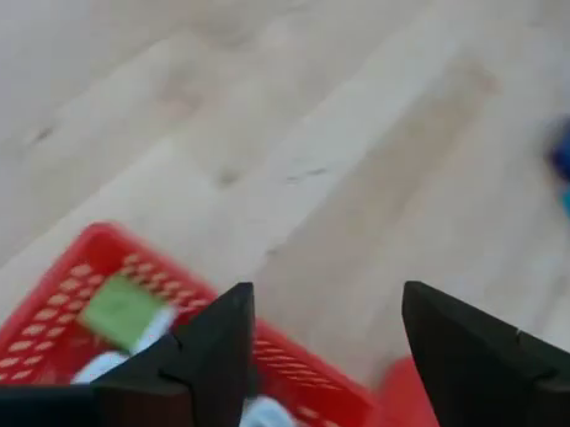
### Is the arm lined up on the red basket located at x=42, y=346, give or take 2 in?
no

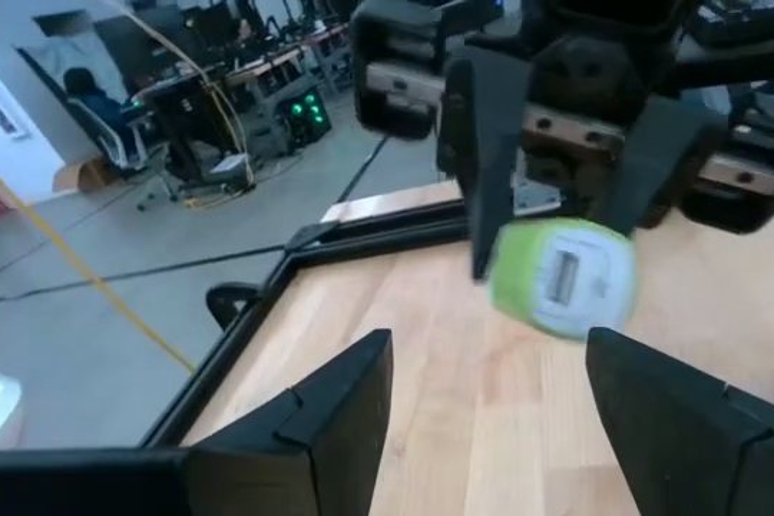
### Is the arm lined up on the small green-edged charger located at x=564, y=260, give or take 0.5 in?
no

